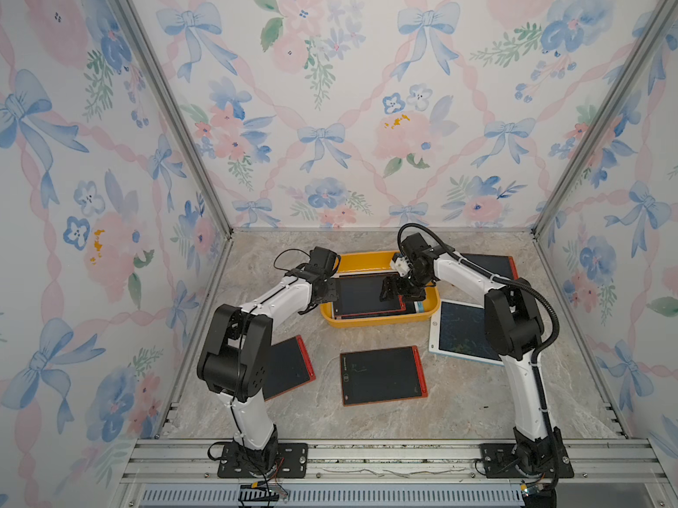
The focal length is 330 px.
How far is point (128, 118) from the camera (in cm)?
76.4
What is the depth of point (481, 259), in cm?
115.3
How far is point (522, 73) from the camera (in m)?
0.849
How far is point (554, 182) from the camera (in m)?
1.111
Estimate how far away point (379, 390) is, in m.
0.855
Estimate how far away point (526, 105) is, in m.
0.908
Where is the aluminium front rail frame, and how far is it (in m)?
(340, 475), 0.744 m
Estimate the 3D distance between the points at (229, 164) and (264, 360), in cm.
76.5
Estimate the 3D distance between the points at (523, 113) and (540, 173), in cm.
23.9
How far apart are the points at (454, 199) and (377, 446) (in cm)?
82.4
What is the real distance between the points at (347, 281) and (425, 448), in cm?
52.9
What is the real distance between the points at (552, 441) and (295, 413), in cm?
57.8
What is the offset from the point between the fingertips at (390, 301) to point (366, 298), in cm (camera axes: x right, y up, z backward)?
-7.3, 0.7, -3.4
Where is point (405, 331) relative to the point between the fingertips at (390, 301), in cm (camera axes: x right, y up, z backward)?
4.4, -8.4, 3.1
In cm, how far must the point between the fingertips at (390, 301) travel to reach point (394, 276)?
11.1
